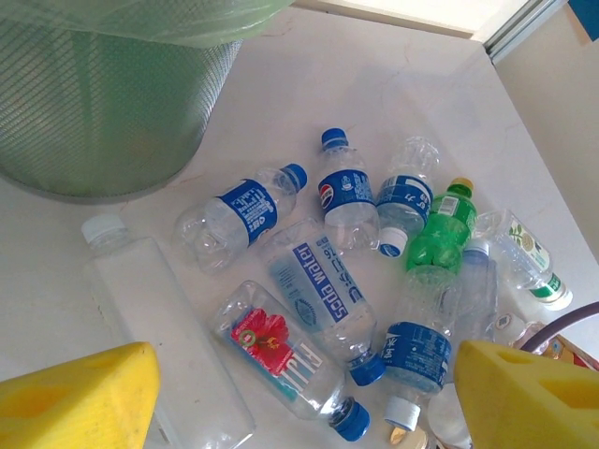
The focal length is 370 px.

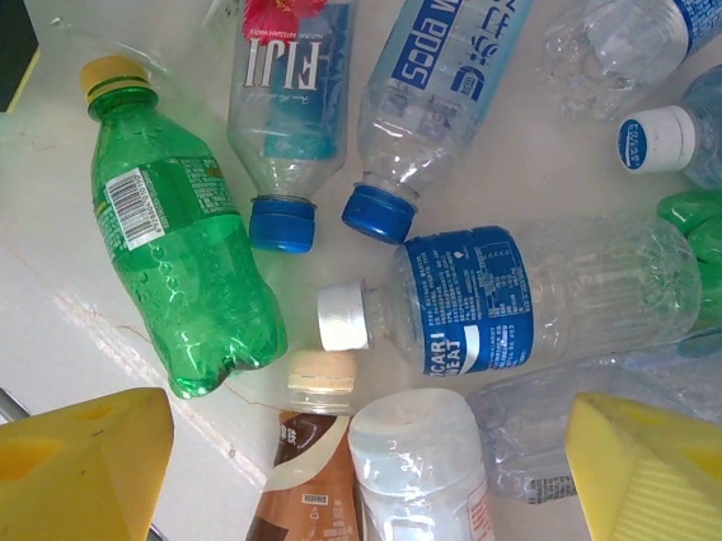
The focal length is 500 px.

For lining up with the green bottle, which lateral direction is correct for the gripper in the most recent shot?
left
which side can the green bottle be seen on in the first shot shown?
right
